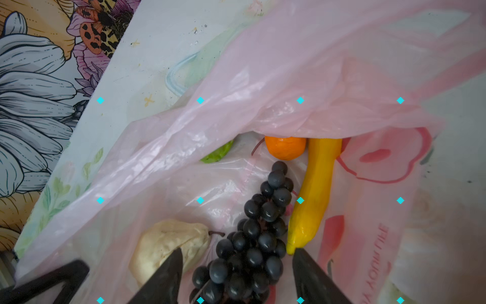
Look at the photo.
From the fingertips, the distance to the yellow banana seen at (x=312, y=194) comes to 110 millimeters.
